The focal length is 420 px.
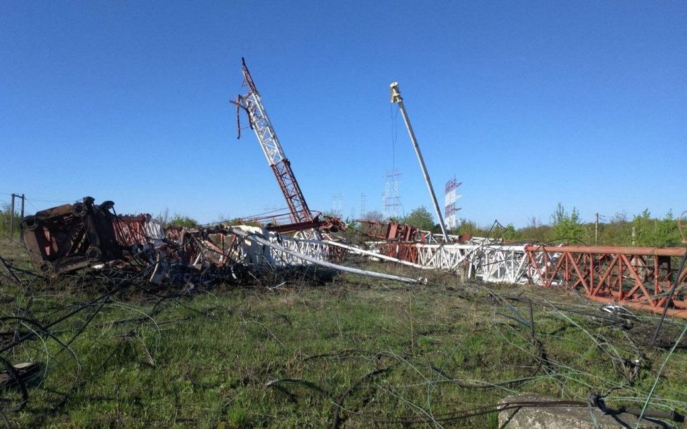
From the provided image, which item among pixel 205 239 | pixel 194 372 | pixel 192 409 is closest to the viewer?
pixel 192 409

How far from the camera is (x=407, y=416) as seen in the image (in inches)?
153

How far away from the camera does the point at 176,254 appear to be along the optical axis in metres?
11.0

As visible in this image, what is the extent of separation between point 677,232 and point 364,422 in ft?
61.5

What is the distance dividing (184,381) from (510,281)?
381 inches

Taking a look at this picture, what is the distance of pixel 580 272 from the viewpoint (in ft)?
32.4

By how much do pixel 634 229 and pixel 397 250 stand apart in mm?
11752

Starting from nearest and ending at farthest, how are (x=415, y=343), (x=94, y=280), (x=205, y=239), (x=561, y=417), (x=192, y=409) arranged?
(x=561, y=417)
(x=192, y=409)
(x=415, y=343)
(x=94, y=280)
(x=205, y=239)

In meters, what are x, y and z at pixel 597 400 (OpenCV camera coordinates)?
(1.88, 1.37, 3.11)

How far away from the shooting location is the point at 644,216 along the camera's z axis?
19797mm

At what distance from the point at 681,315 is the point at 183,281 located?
9808 mm

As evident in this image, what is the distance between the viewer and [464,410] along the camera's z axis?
3898mm

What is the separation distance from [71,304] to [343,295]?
16.6 ft

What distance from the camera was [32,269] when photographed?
10.1 m

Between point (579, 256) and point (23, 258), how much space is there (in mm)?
15299

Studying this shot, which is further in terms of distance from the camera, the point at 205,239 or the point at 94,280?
the point at 205,239

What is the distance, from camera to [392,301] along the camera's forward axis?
8.53 metres

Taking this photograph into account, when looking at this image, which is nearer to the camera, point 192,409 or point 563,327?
point 192,409

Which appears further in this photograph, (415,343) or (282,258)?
(282,258)

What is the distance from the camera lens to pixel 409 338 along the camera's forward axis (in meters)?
5.96

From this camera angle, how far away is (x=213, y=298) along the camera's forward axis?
838 cm

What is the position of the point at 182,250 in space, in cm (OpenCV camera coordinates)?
(-430, 96, 1126)

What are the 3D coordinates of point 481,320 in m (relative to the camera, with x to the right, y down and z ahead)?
(2.23, 1.72, 6.80)
